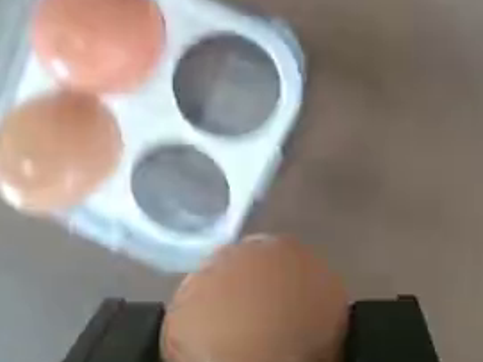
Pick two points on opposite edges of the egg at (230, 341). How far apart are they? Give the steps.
Actual size ~ 3.3 cm
Endpoints: (161, 333), (341, 354)
Apparent size = sqrt((341 - 161)**2 + (354 - 333)**2) = 181 px
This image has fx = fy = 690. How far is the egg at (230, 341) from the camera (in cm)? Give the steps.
Depth = focal length * actual size / apparent size = 690 * 3.3 / 181 = 12.6 cm
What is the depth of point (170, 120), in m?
0.258
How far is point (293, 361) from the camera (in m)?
0.119
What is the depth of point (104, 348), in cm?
11.5
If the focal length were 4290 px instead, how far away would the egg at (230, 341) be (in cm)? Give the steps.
Depth = focal length * actual size / apparent size = 4290 * 3.3 / 181 = 78.2 cm
